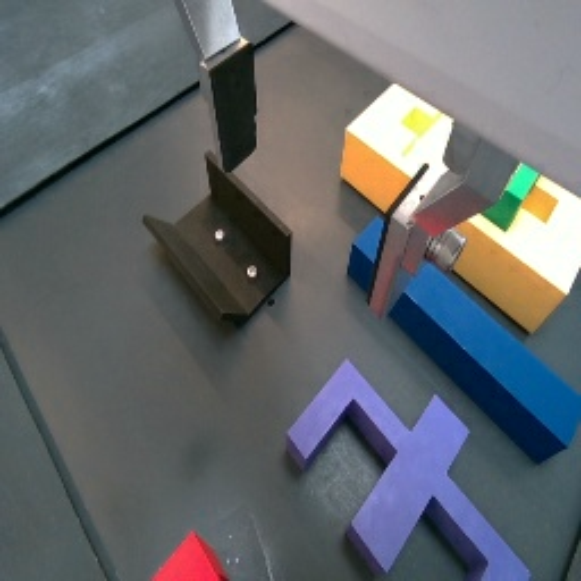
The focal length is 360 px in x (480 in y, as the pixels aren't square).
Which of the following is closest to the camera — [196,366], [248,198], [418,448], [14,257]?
[418,448]

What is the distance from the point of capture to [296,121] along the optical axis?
461 mm

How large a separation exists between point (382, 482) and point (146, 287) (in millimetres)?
251

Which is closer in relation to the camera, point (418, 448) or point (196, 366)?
point (418, 448)

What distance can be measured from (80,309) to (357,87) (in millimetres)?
408

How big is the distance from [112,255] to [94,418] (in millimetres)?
131

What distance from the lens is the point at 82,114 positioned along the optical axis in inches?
17.71

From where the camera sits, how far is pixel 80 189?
0.405m

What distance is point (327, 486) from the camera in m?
0.271

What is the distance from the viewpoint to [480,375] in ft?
0.923

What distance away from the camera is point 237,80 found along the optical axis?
0.159 metres

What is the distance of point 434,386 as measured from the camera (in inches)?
12.07

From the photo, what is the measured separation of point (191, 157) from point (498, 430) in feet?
1.256

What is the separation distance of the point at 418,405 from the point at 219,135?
0.235 meters

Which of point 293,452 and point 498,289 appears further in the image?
point 498,289

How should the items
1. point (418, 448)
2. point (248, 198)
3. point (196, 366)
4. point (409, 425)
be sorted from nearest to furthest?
point (418, 448)
point (409, 425)
point (196, 366)
point (248, 198)

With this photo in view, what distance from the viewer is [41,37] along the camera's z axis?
528 mm

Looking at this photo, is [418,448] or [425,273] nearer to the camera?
[418,448]

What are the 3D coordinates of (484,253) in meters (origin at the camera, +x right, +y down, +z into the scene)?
(0.183, -0.025, 0.320)

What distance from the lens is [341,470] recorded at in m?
0.276

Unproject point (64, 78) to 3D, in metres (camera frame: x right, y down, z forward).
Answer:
(-0.302, -0.219, 0.483)

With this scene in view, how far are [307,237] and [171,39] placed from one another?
324mm

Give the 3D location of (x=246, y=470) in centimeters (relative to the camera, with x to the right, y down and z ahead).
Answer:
(-2.9, 10.6, 27.5)
